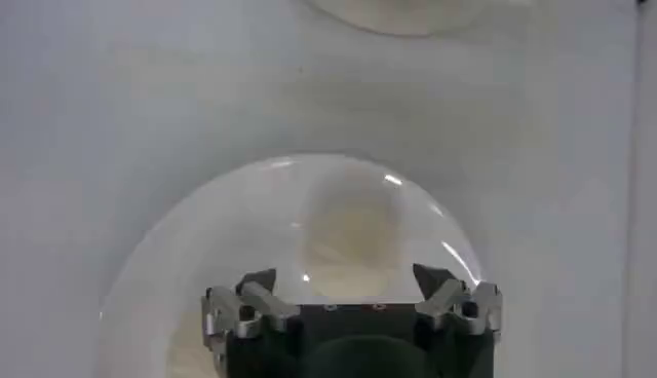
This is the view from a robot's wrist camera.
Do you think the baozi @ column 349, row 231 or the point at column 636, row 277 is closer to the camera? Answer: baozi @ column 349, row 231
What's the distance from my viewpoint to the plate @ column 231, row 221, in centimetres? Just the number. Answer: 25.7
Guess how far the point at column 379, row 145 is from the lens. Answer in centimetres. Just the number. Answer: 30.1
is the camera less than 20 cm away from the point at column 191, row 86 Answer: no
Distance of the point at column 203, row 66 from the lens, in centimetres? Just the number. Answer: 26.8
